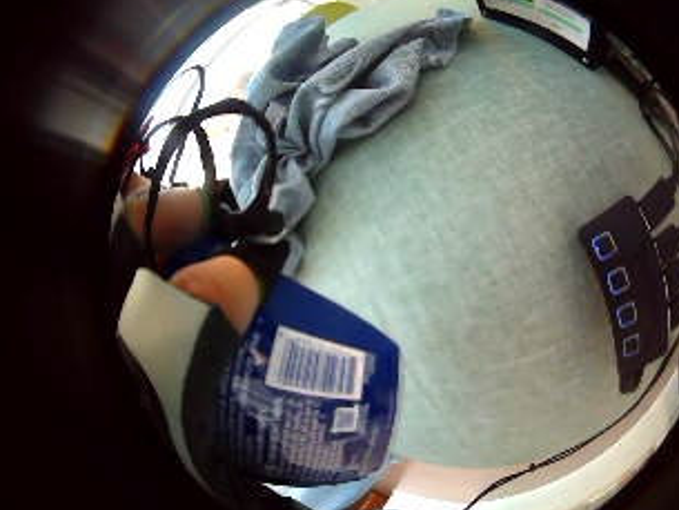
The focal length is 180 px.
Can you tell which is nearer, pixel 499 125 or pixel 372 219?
pixel 499 125

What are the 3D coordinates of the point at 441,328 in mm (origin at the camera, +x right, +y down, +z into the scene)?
(64, 50, 99)

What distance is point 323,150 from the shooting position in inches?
5.38

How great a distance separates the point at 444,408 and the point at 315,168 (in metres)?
0.243

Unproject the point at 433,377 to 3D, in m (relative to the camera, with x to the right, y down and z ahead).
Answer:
(0.064, 0.097, 0.107)

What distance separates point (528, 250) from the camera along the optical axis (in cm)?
5.8

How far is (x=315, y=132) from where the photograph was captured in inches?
4.76

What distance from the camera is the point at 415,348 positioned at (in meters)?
0.115

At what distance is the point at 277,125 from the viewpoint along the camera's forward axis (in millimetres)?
120

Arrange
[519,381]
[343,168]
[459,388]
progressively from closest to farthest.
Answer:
[519,381] → [459,388] → [343,168]

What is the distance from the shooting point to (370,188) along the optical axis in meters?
0.128

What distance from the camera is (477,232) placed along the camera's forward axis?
0.079 metres

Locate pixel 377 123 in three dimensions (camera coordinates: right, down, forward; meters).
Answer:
(0.021, -0.096, 0.110)

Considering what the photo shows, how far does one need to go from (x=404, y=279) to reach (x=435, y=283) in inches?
0.86

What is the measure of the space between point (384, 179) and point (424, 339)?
0.387 feet

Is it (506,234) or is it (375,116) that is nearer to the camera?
(506,234)

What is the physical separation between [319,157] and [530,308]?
192mm

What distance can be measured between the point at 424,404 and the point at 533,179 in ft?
0.631

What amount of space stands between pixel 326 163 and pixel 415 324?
0.153m

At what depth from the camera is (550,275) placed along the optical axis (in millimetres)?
49

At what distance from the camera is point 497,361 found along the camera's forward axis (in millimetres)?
72

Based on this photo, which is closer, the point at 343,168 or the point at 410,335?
the point at 410,335

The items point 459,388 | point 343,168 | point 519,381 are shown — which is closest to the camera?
point 519,381
